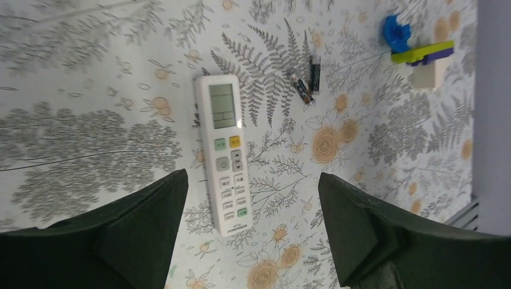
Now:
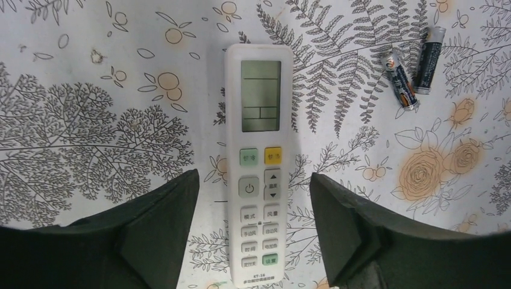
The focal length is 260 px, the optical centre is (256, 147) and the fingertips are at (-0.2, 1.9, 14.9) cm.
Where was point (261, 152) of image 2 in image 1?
[227, 140]
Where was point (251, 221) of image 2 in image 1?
[227, 187]
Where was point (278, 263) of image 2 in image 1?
[247, 214]
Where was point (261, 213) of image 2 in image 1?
[232, 180]
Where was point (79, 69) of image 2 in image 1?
[100, 101]
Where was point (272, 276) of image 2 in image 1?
[245, 224]
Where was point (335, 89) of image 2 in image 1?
[264, 97]
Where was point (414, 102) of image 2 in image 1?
[312, 99]
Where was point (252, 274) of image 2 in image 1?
[232, 225]
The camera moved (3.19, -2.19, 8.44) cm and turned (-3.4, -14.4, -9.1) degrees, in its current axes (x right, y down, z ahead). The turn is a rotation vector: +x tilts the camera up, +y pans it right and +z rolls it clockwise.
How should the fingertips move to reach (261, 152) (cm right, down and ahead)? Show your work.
In image 1: (227, 140)
Lens distortion: small
Without the rotation = (227, 140) rotated by (3.4, 14.4, 9.1) degrees = (295, 125)
Shift in x = 295 - 261 = 34 px
Pixels from centre = 295 - 256 = 39 px
Depth = (focal length * move right - pixels from centre * move ahead) / shift = (260 * 3.19 - 39 * 8.44) / 34 = (829.4 - 329.16) / 34 = 500.24 / 34 = 14.7 cm
Right of the camera = (x - centre x) * depth / focal length = (261 - 256) * 14.7 / 260 = 0.3 cm
Down from the camera = (y - centre y) * depth / focal length = (152 - 147) * 14.7 / 260 = 0.3 cm
Offset = (right, down, depth) - fingertips = (0.3, 0.3, 14.7) - (-0.2, 1.9, 14.9) = (0.5, -1.6, -0.2) cm
If I closed now, would that point be between the fingertips? maybe
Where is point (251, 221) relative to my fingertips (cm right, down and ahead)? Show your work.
In image 1: (227, 187)
Lens distortion: small
Without the rotation = (227, 187) rotated by (3.4, 14.4, 9.1) degrees = (288, 171)
Shift in y = 171 - 221 = -50 px
Pixels from centre = 171 - 147 = 24 px
Depth = (focal length * move down - pixels from centre * move ahead) / shift = (260 * (-2.19) - 24 * 8.44) / (-50) = (-569.4 - 202.56) / (-50) = -771.96 / (-50) = 15.4 cm
Right of the camera = (x - centre x) * depth / focal length = (251 - 256) * 15.4 / 260 = -0.3 cm
Down from the camera = (y - centre y) * depth / focal length = (221 - 147) * 15.4 / 260 = 4.4 cm
Offset = (right, down, depth) - fingertips = (-0.3, 4.4, 15.4) - (-0.2, 1.9, 14.9) = (-0.1, 2.5, 0.5) cm
If I closed now, would that point be between the fingertips? no
